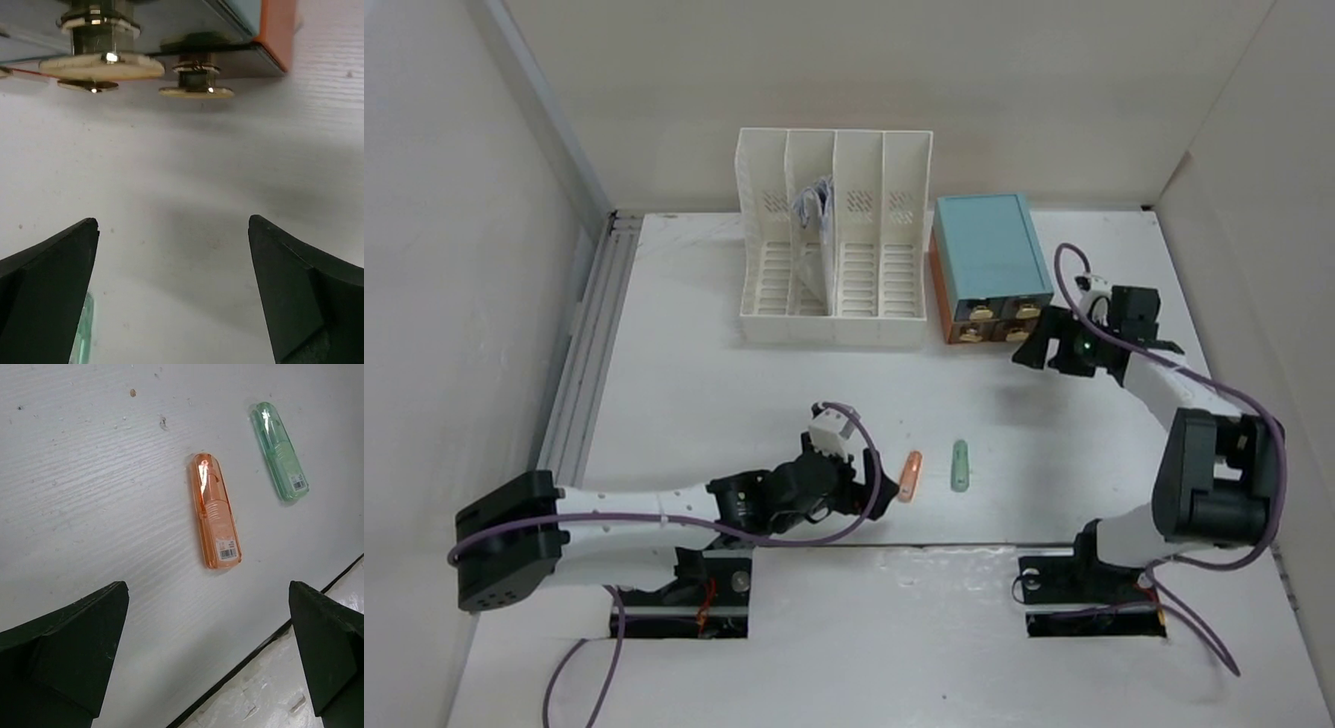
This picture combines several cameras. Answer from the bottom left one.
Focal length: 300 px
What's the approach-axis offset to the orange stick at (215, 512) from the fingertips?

Roughly 7.8 cm.

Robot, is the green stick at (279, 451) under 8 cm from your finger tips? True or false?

False.

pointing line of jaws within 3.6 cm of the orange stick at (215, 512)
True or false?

True.

